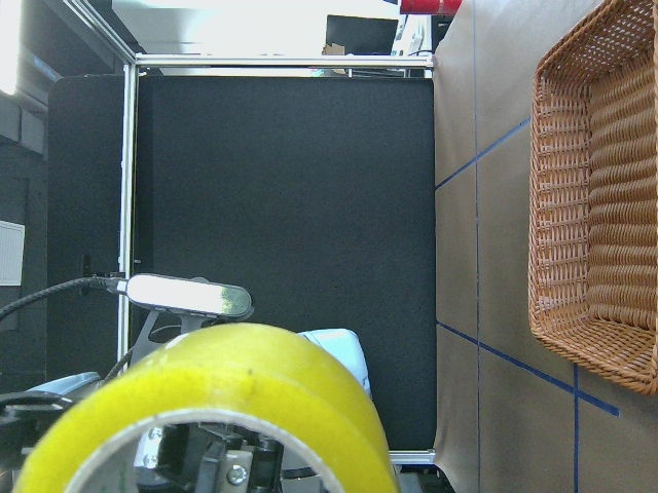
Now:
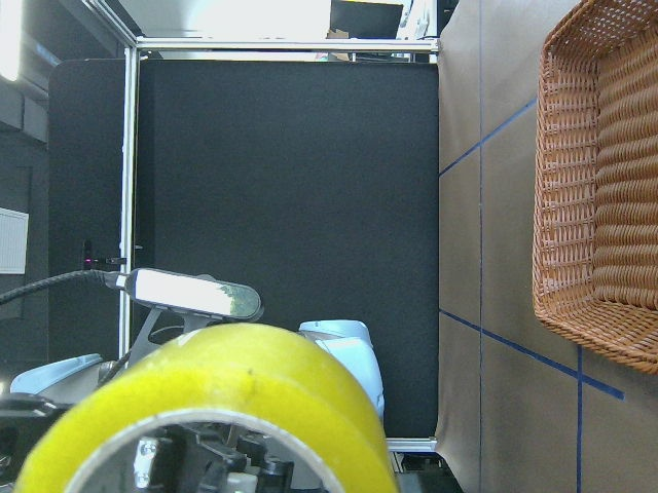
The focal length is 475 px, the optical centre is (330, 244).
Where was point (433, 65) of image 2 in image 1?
[428, 80]
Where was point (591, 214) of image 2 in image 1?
[585, 233]
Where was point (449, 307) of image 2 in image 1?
[447, 320]
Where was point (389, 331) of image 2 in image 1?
[387, 343]
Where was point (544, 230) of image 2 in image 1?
[539, 249]
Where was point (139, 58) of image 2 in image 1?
[138, 74]
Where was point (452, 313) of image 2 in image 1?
[450, 326]
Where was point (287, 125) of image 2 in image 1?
[285, 140]
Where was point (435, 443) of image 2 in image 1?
[433, 455]
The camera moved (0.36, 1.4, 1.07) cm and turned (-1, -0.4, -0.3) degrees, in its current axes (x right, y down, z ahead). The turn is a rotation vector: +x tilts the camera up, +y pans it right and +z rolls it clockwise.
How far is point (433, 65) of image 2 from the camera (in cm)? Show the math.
In image 1: (428, 80)
Lens distortion: small
Without the rotation = (428, 80) rotated by (1, 0.4, 0.3) degrees = (433, 71)
Disparity in y = 71 - 65 = 6 px, too small to triangulate
Depth ≈ 141.3 cm
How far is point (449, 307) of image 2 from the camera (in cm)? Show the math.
In image 1: (447, 320)
Lens distortion: small
Without the rotation = (447, 320) rotated by (1, 0.4, 0.3) degrees = (450, 312)
Disparity in y = 312 - 307 = 5 px, too small to triangulate
Depth ≈ 125.7 cm
